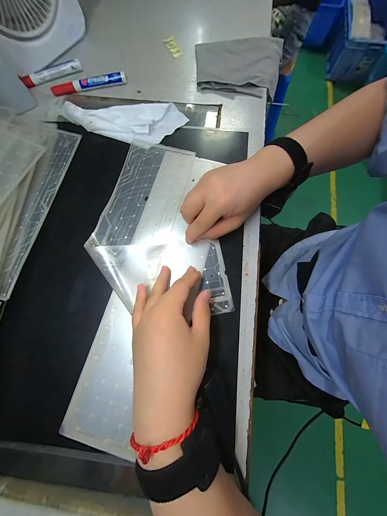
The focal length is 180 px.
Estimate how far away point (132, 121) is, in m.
0.305
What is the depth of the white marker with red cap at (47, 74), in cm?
35.1
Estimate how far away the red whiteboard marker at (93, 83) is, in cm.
34.4
